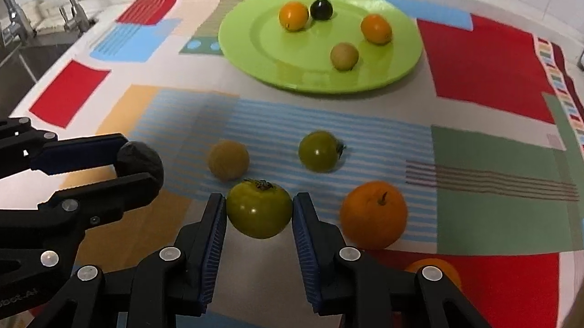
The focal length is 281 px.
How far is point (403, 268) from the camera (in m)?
0.14
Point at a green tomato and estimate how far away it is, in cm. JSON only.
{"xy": [259, 209], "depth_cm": 10.8}
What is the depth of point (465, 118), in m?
0.20
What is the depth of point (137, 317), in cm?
4.9
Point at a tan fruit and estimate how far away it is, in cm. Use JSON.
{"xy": [227, 159], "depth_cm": 18.0}
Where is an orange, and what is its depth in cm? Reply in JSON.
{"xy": [373, 213], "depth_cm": 13.3}
